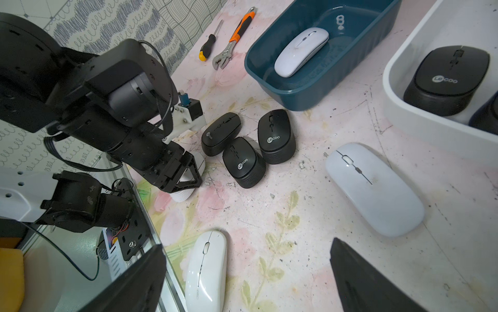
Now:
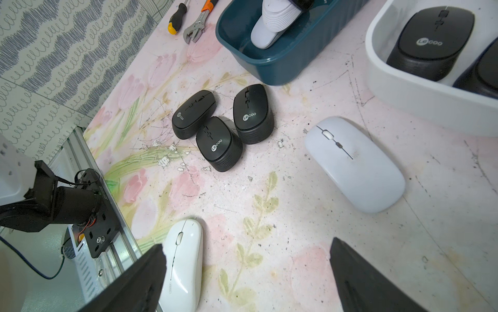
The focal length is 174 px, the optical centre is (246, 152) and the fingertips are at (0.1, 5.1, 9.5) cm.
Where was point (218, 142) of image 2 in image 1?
[244, 161]
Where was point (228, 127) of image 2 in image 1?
[252, 147]
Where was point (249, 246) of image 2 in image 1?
[271, 261]
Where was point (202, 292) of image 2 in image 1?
[226, 302]
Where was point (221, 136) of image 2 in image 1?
[246, 155]
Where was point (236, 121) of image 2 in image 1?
[261, 142]
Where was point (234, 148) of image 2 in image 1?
[258, 167]
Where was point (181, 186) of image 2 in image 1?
[207, 199]
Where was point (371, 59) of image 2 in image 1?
[388, 95]
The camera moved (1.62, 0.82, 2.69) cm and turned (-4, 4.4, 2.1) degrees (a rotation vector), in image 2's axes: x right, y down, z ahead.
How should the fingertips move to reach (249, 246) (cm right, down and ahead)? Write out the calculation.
Match in image 1: (271, 261)
Lens distortion: small
Corrected for the turn = (271, 261) rotated by (4, -4.4, -2.1) degrees = (260, 243)
Disparity in x = 260 - 249 = 11 px
Pixels from centre = 260 - 246 = 14 px
Depth = (focal length * move right - pixels from centre * move ahead) / disparity = (174 * 1.62 - 14 * 2.69) / 11 = (281.88 - 37.66) / 11 = 244.22 / 11 = 22.2 cm
Right of the camera ~ 0.4 cm
Down from the camera ~ 11.2 cm
From the fingertips = (right, down, depth) - fingertips = (0.4, 11.2, 22.2) - (0.1, 5.1, 9.5) = (0.3, 6.1, 12.7) cm
Between the fingers? no
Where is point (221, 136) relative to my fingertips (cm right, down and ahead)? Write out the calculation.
Match in image 1: (246, 155)
Lens distortion: small, but non-square pixels can throw off triangulation
Estimated depth ~ 26.1 cm
Right of the camera = (x - centre x) * depth / focal length = (221 - 246) * 26.1 / 174 = -3.8 cm
Down from the camera = (y - centre y) * depth / focal length = (136 - 152) * 26.1 / 174 = -2.4 cm
From the fingertips = (right, down, depth) - fingertips = (-3.8, -2.4, 26.1) - (0.1, 5.1, 9.5) = (-3.9, -7.5, 16.6) cm
Between the fingers? no
